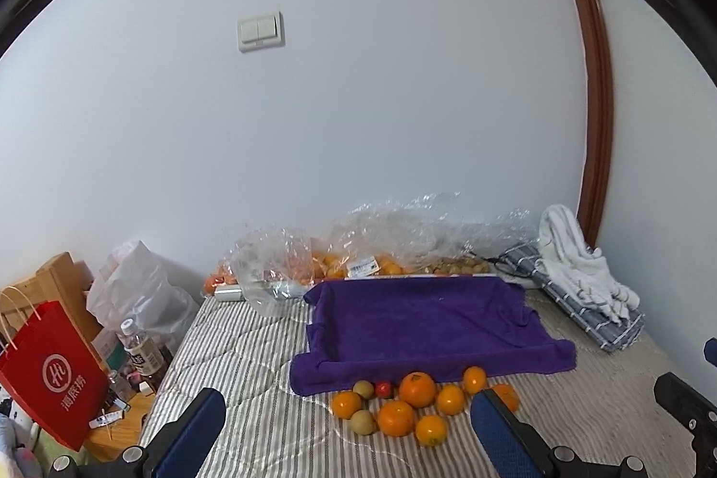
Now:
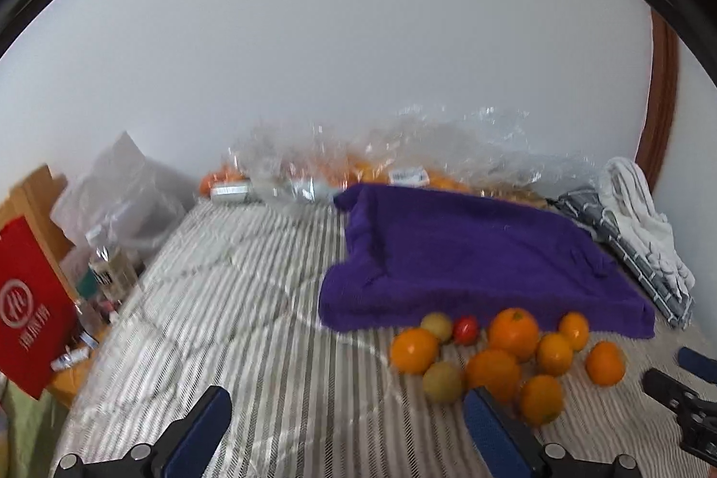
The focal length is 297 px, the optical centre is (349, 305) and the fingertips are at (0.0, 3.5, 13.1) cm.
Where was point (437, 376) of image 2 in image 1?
[359, 419]
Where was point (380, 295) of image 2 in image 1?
[326, 373]
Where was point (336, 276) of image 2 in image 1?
[299, 361]
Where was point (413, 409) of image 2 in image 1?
[346, 439]
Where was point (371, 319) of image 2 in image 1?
[323, 386]
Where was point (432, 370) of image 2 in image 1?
[355, 416]
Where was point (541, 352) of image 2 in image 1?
[440, 399]
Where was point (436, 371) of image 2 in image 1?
[358, 416]
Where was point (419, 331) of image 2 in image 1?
[349, 393]
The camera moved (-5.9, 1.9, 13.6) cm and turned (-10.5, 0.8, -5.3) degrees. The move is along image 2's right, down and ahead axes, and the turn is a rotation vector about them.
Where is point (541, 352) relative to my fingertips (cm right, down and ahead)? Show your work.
Same point in image 1: (440, 399)
Lens distortion: too large to triangulate
Estimated depth ≈ 18.9 cm
Right of the camera ≈ 14.5 cm
Down from the camera ≈ 3.5 cm
Offset = (right, down, depth) − fingertips = (14.5, 3.5, 18.9) − (0.0, 3.5, 13.1) = (14.5, 0.0, 5.8) cm
Would closing now pinch that exact spot? no
